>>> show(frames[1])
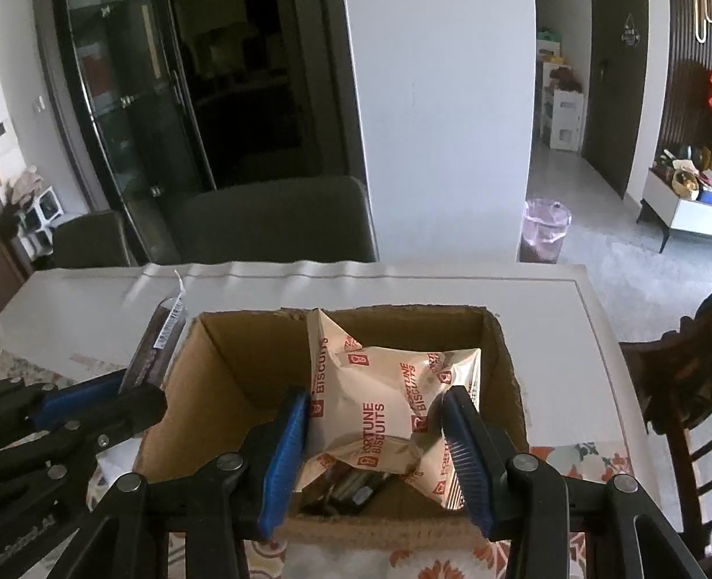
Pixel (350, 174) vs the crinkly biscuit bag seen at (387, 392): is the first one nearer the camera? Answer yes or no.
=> no
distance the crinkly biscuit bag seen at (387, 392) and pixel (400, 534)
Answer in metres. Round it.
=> 0.11 m
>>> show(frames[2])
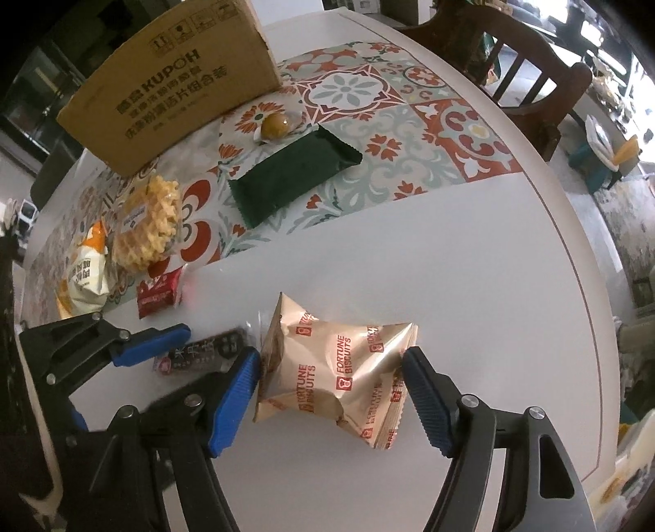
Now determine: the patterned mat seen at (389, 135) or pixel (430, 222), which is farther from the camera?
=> the patterned mat seen at (389, 135)
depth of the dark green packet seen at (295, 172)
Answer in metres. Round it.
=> 0.16 m
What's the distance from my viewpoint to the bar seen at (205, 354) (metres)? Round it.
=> 0.13 m
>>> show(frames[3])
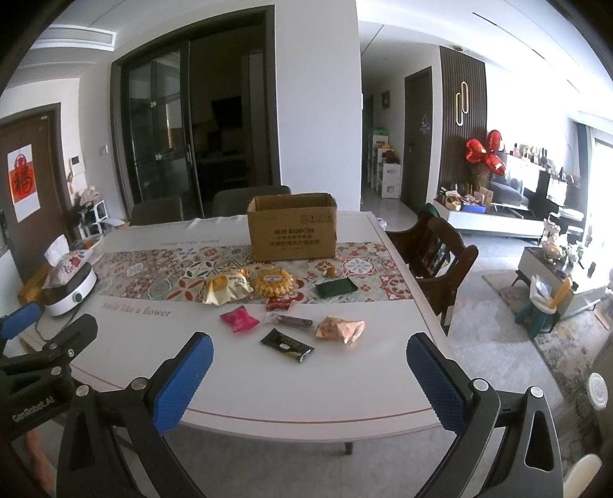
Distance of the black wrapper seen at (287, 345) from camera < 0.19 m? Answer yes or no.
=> no
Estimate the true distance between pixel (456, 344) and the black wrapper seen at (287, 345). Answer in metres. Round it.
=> 1.27 m
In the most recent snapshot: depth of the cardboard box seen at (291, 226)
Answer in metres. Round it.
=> 0.60 m
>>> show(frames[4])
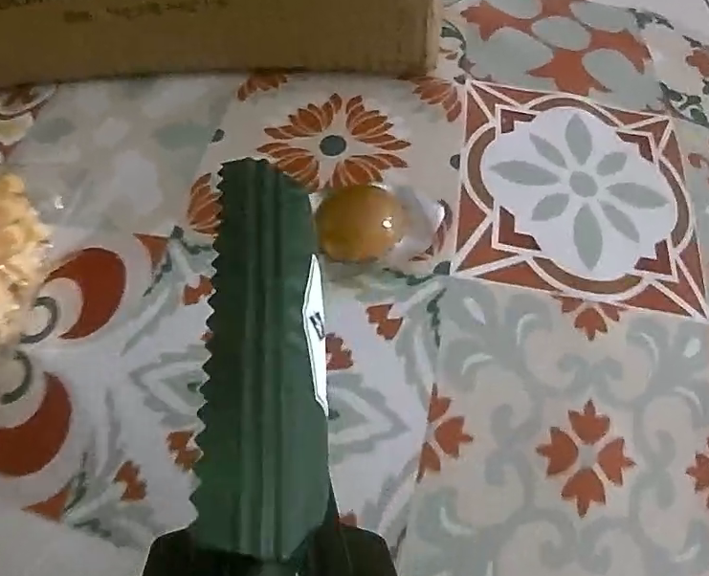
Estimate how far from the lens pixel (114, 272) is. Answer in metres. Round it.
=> 0.18 m
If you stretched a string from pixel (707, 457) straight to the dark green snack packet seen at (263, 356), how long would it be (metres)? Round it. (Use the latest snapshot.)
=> 0.14 m
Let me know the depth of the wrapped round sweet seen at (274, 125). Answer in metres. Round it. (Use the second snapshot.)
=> 0.18 m
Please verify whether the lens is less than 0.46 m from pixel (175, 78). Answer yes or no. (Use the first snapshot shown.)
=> no
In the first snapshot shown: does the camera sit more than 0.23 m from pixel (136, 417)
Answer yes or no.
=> no
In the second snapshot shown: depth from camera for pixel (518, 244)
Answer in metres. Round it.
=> 0.13 m
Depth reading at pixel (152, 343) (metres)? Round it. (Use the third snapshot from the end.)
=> 0.12 m
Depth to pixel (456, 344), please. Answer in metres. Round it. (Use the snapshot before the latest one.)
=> 1.18 m
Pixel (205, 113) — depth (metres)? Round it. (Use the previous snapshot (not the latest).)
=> 1.51 m
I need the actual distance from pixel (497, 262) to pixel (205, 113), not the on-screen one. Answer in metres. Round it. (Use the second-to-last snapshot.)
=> 3.12 m
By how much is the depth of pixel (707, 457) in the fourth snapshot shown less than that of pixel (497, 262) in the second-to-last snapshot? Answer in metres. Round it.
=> 1.79 m
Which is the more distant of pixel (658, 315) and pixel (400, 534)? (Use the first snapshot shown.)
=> pixel (658, 315)
